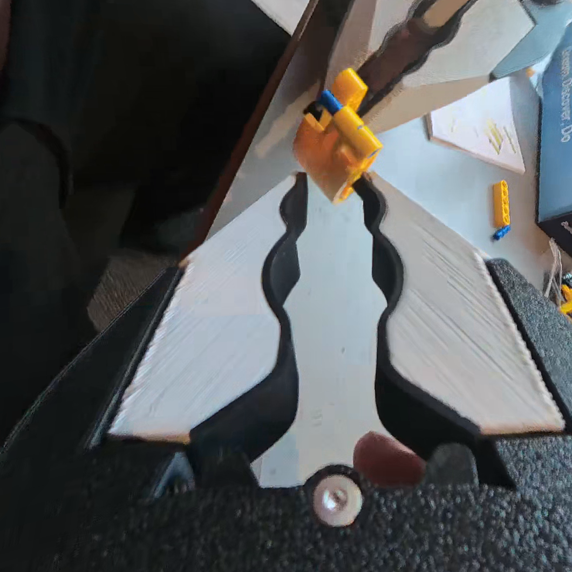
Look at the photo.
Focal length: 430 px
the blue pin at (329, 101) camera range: 126 millimetres
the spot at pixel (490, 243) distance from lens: 304 millimetres
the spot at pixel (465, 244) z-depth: 97 millimetres
